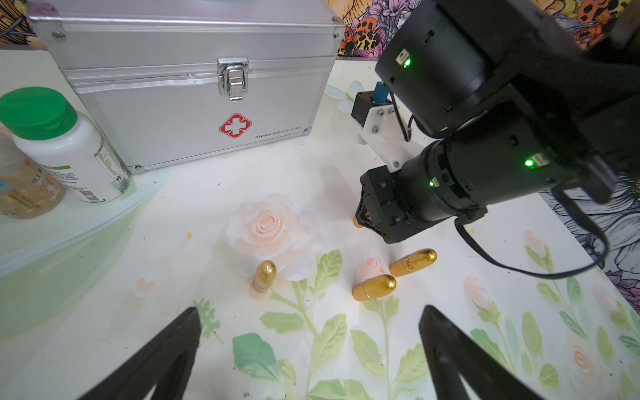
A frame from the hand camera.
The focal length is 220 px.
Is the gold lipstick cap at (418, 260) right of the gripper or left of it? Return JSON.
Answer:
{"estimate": "right"}
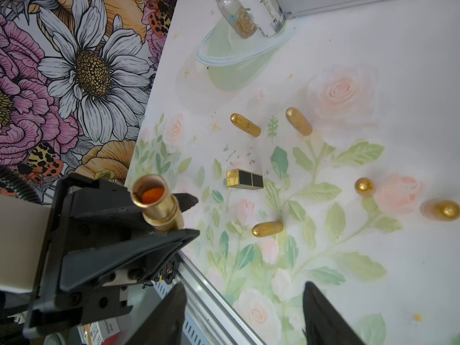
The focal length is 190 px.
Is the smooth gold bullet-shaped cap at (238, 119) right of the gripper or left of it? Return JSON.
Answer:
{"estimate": "left"}
